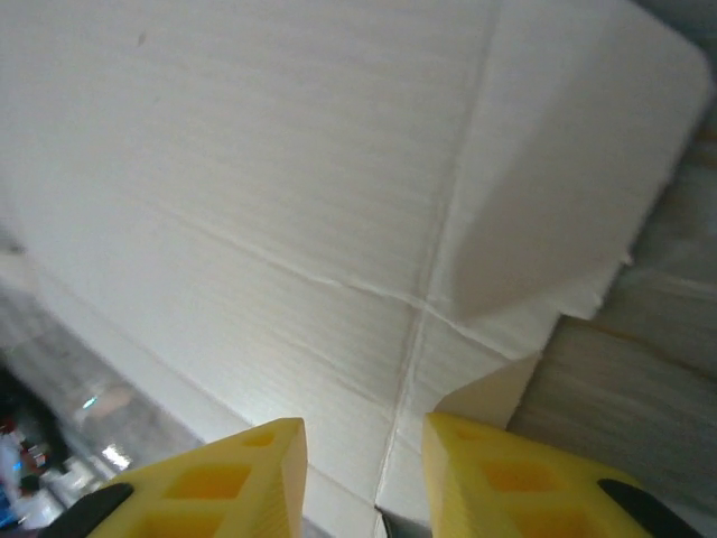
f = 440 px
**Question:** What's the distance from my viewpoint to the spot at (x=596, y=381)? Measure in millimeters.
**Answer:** The spot at (x=596, y=381) sits about 71 millimeters away.

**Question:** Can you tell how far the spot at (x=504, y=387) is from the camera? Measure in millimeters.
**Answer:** Roughly 81 millimeters from the viewpoint.

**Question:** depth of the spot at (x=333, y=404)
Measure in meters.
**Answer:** 0.114 meters from the camera.

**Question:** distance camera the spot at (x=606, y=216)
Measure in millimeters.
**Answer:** Roughly 61 millimeters.

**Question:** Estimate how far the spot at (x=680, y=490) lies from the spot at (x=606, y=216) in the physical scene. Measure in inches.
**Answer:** 1.9 inches or so.

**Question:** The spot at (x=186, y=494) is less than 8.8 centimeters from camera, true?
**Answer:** yes

